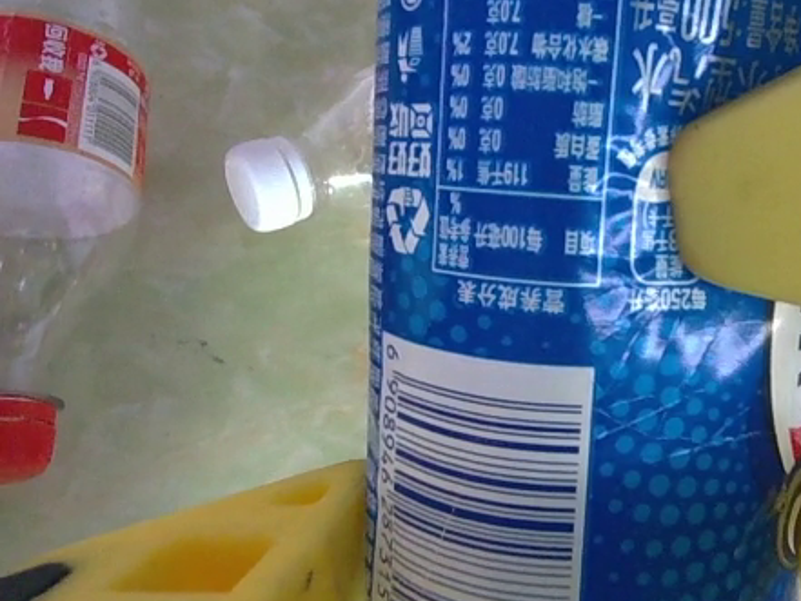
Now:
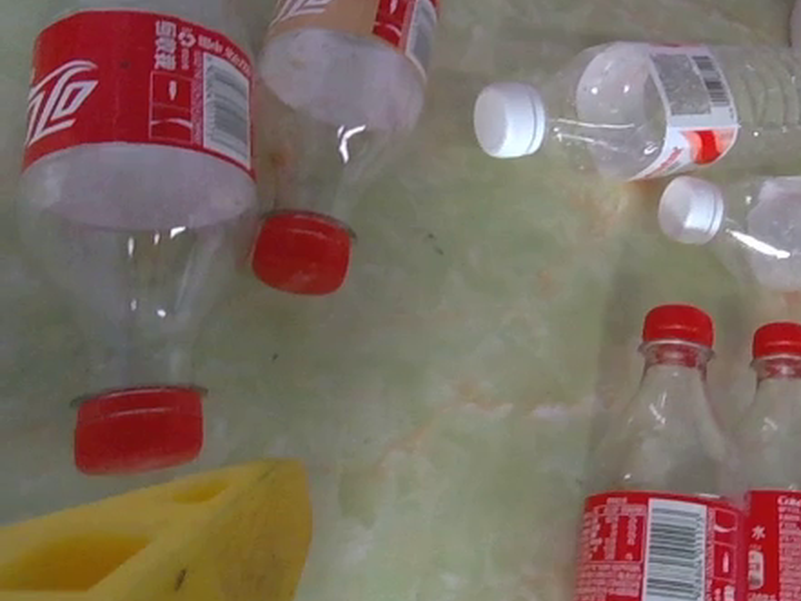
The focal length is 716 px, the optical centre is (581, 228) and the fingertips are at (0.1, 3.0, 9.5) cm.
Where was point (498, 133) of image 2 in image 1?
[252, 205]
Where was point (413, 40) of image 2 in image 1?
[91, 126]
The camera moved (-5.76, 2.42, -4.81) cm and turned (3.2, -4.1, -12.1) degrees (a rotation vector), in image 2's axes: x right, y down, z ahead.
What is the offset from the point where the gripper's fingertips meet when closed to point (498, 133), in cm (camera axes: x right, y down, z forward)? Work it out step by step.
Match in image 1: (252, 205)
Lens distortion: small
Without the rotation = (252, 205) rotated by (-3.2, 4.1, 12.1) degrees = (320, 184)
Shift in x = 320 − 498 = -178 px
Pixels from centre = 320 − 581 = -261 px
Depth = (focal length × move right − pixels from centre × move ahead) ÷ shift = (716 × (-5.76) − (-261) × (-4.81)) ÷ (-178) = (-4124.16 − 1255.41) ÷ (-178) = -5379.57 ÷ (-178) = 30.2 cm
Right of the camera = (x − centre x) × depth ÷ focal length = (498 − 581) × 30.2 ÷ 716 = -3.5 cm
Down from the camera = (y − centre y) × depth ÷ focal length = (133 − 228) × 30.2 ÷ 716 = -4.0 cm
Offset = (right, down, depth) − fingertips = (-3.5, -4.0, 30.2) − (0.1, 3.0, 9.5) = (-3.6, -7.0, 20.7) cm
Would closing now pinch that exact spot? no
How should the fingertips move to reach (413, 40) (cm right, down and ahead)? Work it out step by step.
Match in image 1: (91, 126)
Lens distortion: small
Without the rotation = (91, 126) rotated by (-3.2, 4.1, 12.1) degrees = (193, 80)
Shift in x = 193 − 413 = -220 px
Pixels from centre = 193 − 581 = -388 px
Depth = (focal length × move right − pixels from centre × move ahead) ÷ shift = (716 × (-5.76) − (-388) × (-4.81)) ÷ (-220) = (-4124.16 − 1866.28) ÷ (-220) = -5990.44 ÷ (-220) = 27.2 cm
Right of the camera = (x − centre x) × depth ÷ focal length = (413 − 581) × 27.2 ÷ 716 = -6.4 cm
Down from the camera = (y − centre y) × depth ÷ focal length = (40 − 228) × 27.2 ÷ 716 = -7.1 cm
Offset = (right, down, depth) − fingertips = (-6.4, -7.1, 27.2) − (0.1, 3.0, 9.5) = (-6.5, -10.1, 17.7) cm
Would closing now pinch that exact spot? no
